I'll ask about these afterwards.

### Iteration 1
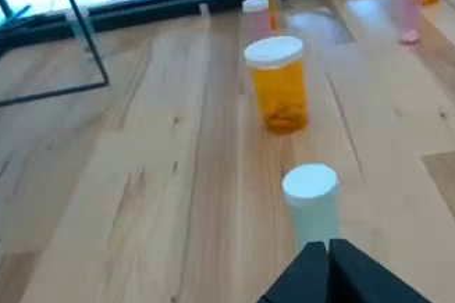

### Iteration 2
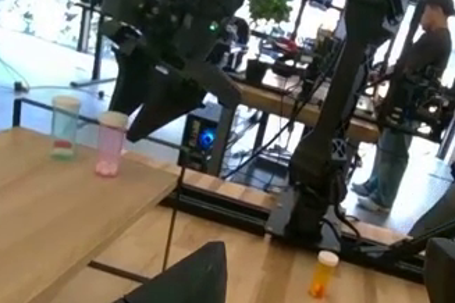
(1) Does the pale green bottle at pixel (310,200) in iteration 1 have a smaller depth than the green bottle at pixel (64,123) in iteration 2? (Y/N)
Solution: Y

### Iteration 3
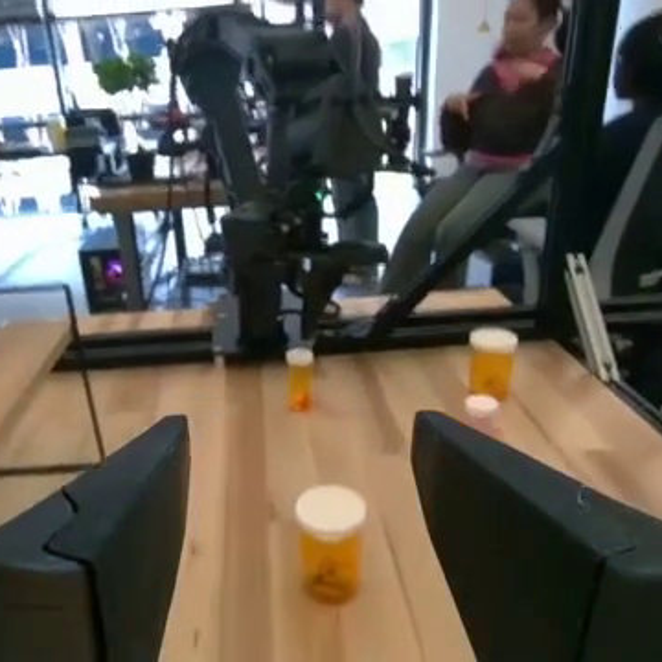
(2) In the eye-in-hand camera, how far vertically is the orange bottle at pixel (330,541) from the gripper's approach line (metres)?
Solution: 0.197 m down
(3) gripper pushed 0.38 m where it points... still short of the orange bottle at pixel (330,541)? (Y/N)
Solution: N
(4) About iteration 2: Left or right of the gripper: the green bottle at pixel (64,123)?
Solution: left

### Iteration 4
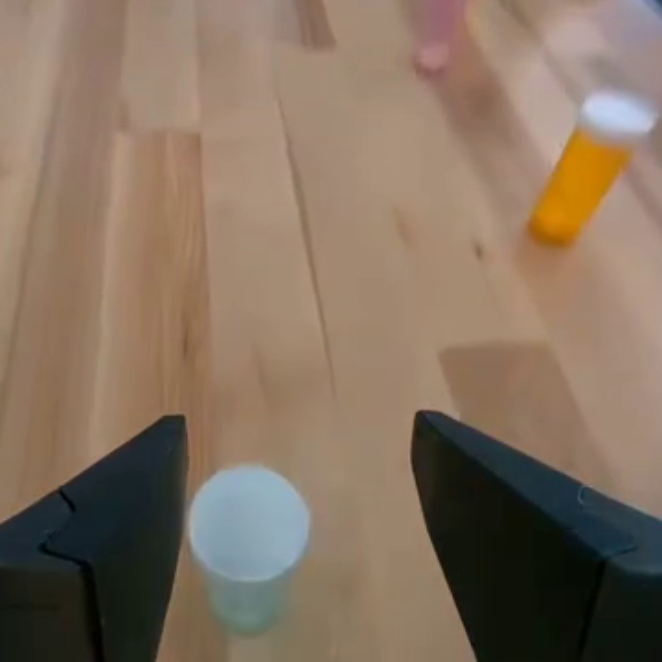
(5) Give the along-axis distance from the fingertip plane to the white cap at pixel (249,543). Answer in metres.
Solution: 0.009 m
